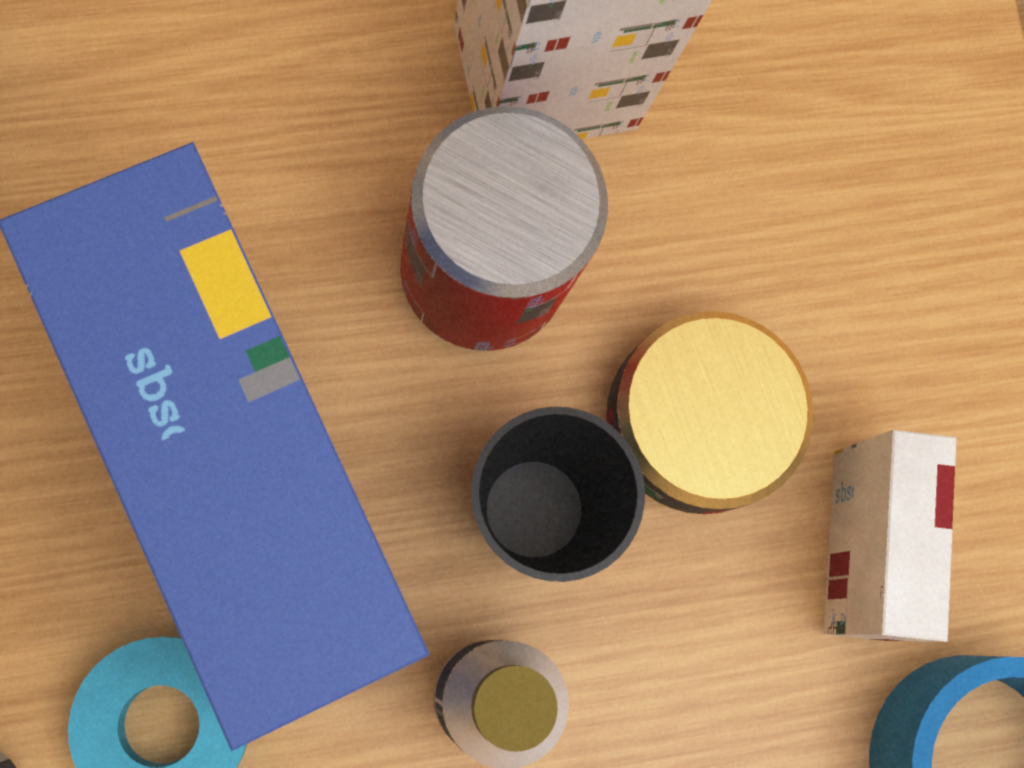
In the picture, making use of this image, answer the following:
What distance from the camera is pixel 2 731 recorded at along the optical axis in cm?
58.1

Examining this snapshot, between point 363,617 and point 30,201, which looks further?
point 30,201

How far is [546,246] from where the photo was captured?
528mm

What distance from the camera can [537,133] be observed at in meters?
0.535

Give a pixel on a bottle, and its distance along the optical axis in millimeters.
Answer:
(501, 702), 511 millimeters

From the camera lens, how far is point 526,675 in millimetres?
513

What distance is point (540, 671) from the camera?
53.1 centimetres

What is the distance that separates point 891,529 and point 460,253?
8.00 inches

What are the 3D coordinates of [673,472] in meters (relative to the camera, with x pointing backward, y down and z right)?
(-0.596, 0.037, 0.067)

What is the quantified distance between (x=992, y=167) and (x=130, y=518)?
0.450 m

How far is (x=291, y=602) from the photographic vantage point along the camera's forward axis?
16.26 inches

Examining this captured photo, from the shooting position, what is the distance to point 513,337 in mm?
606

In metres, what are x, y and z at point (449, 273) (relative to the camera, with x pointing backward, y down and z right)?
(-0.526, -0.041, -0.023)

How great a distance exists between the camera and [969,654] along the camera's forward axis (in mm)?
634

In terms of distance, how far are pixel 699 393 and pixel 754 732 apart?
0.489 feet

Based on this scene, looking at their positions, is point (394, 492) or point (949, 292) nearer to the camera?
point (394, 492)

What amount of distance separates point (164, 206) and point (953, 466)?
12.88 inches

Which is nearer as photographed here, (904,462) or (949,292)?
(904,462)
